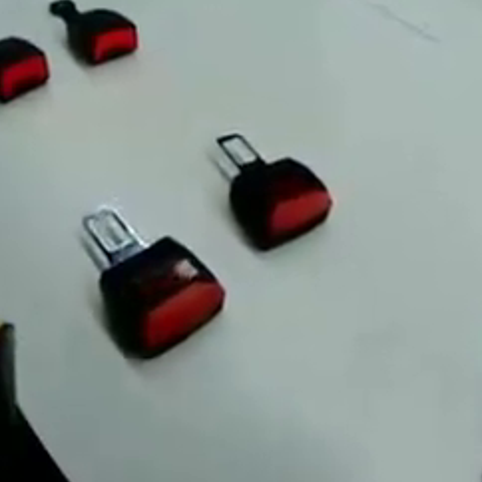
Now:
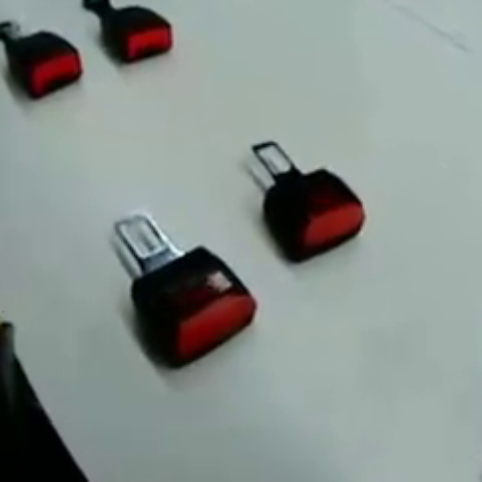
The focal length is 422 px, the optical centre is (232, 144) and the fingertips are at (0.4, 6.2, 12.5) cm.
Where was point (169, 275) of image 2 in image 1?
[137, 266]
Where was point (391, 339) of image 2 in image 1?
[365, 325]
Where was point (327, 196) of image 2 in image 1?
[293, 183]
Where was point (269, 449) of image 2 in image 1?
[246, 439]
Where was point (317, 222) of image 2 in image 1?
[284, 209]
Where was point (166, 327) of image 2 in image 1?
[134, 318]
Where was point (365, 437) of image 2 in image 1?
[345, 425]
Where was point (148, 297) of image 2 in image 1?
[118, 289]
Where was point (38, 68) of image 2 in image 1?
[6, 72]
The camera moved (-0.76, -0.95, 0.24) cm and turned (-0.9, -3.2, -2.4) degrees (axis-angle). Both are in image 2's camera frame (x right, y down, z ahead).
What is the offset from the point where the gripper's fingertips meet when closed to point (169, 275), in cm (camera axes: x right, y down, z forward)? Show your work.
Match in image 1: (137, 266)
Lens distortion: small
With the camera's turn undone = (137, 266) rotated by (0.9, 3.2, 2.4) degrees = (157, 254)
Parallax in y = 254 - 275 = -21 px
Pixels from centre = 254 - 144 = 110 px
Depth = (focal length · move down - pixels from centre · move ahead) / parallax = (422 · (-0.95) - 110 · 0.24) / (-21) = (-400.9 - 26.4) / (-21) = -427.3 / (-21) = 20.3 cm
Right of the camera ≈ -3.2 cm
Down from the camera ≈ 6.6 cm
Offset = (right, down, depth) - fingertips = (-3.2, 6.6, 20.3) - (0.4, 6.2, 12.5) = (-3.6, 0.4, 7.8) cm
Between the fingers? no
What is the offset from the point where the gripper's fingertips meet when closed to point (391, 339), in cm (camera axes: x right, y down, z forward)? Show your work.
Match in image 1: (365, 325)
Lens distortion: too large to triangulate
Estimated depth ≈ 20.7 cm
Right of the camera ≈ 8.9 cm
Down from the camera ≈ 11.0 cm
Offset = (right, down, depth) - fingertips = (8.9, 11.0, 20.7) - (0.4, 6.2, 12.5) = (8.5, 4.8, 8.2) cm
Between the fingers? no
